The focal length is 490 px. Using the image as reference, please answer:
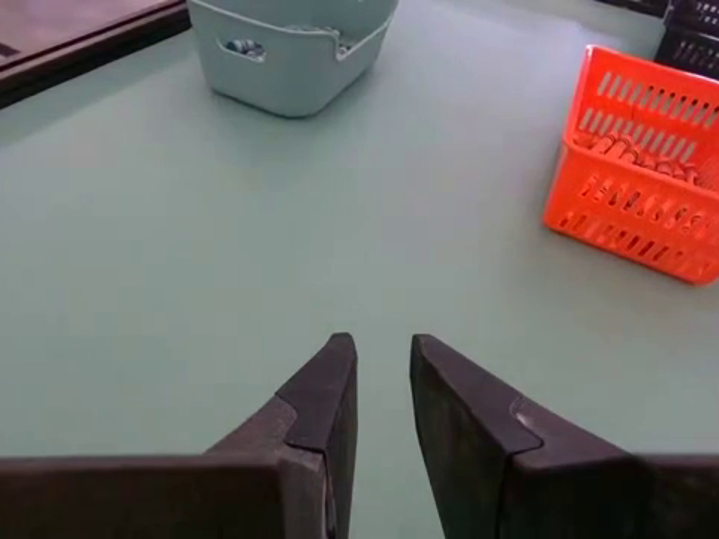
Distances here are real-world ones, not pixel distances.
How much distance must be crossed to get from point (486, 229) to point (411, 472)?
0.495 ft

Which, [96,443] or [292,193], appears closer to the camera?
[96,443]

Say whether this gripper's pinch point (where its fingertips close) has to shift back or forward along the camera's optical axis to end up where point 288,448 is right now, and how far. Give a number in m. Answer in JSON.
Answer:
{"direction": "back", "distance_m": 0.051}

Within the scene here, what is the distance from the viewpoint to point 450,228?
28.3 centimetres

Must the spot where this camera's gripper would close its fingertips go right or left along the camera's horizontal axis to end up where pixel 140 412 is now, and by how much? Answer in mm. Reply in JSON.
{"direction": "left", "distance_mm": 93}

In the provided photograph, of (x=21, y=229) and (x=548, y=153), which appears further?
(x=548, y=153)

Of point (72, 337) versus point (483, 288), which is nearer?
point (72, 337)

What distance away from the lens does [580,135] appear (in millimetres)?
359

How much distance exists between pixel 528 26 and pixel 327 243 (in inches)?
15.82

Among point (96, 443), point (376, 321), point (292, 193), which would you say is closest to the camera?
point (96, 443)

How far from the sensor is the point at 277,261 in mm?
248

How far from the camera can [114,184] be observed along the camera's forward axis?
0.883ft

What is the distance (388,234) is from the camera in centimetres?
27.3

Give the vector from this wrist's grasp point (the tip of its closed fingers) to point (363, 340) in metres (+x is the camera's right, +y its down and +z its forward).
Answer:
(-0.004, 0.012, 0.113)

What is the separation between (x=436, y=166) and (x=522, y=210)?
0.06 meters

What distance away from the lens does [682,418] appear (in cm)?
21.9

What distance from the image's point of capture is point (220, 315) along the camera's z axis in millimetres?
222

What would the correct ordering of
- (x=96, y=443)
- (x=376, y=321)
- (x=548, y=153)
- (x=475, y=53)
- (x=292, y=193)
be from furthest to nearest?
(x=475, y=53) > (x=548, y=153) > (x=292, y=193) > (x=376, y=321) > (x=96, y=443)

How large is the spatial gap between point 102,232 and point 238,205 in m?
0.07

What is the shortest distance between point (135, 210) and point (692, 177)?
0.36 meters

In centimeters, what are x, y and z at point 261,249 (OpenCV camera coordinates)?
(-5.2, -1.1, 25.2)

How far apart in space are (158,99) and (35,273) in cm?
15.7

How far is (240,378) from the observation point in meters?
0.20

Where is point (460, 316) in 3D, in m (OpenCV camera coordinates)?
(0.049, 0.023, 0.240)

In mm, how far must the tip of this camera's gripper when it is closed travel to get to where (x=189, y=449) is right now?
112

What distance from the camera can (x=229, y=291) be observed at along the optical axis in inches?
9.13

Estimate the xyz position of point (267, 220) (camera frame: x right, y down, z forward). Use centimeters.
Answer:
(-5.1, -2.7, 26.7)
